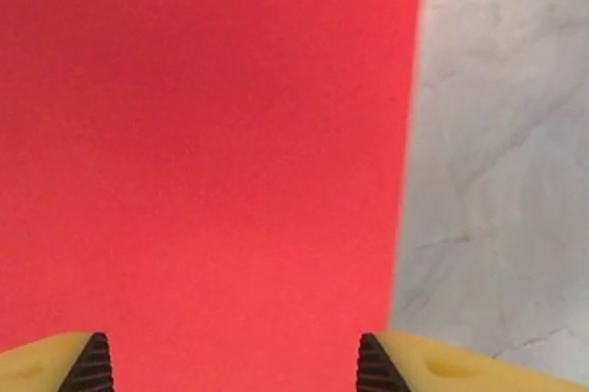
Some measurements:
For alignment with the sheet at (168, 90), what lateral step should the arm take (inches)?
left 0.6in
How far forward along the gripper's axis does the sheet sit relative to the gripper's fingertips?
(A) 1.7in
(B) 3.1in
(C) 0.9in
B
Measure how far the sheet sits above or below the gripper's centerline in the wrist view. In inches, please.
up 0.2in
